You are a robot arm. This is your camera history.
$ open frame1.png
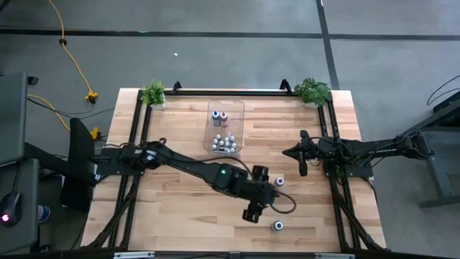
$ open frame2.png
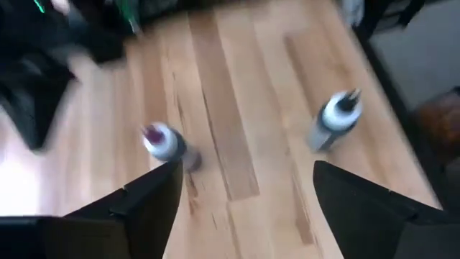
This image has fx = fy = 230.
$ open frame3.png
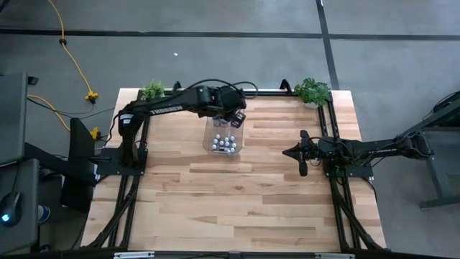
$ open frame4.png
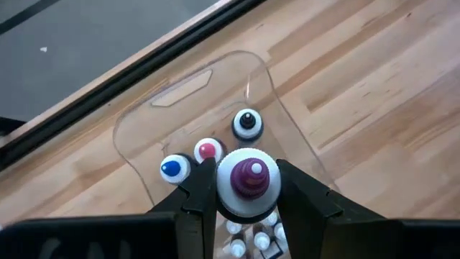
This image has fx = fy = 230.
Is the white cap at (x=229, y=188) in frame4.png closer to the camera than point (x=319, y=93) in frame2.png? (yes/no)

yes

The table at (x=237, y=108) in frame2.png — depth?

31.9 cm

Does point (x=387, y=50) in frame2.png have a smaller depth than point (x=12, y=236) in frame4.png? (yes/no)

no

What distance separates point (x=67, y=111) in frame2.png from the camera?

35.6 cm

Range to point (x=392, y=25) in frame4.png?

34.2 cm

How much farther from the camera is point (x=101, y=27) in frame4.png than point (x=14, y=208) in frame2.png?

92.3 cm

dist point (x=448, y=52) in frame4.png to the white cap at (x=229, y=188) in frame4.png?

41.5 cm

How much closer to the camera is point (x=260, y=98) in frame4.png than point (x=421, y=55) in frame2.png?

80.2 cm

